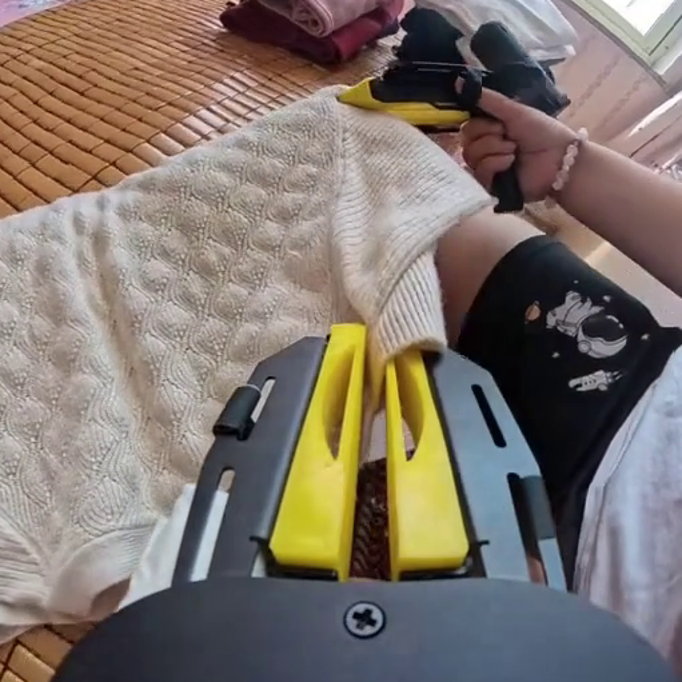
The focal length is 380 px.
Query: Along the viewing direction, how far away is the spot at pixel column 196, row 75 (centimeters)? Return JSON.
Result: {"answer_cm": 44.8}
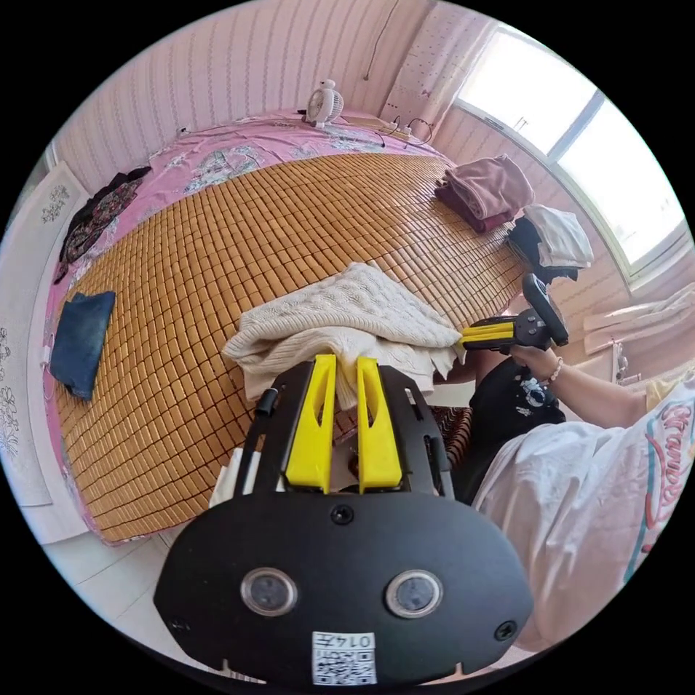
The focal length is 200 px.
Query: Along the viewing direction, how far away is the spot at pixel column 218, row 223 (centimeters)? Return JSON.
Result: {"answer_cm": 43.5}
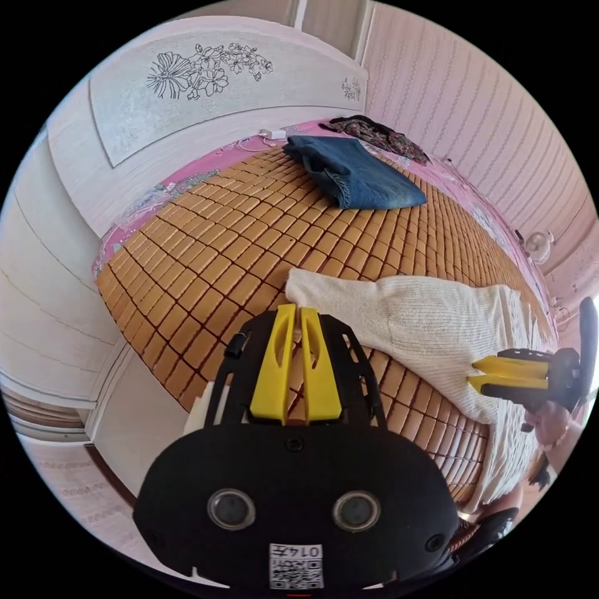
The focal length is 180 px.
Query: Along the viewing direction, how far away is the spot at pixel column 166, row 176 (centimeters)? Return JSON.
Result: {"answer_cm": 29.7}
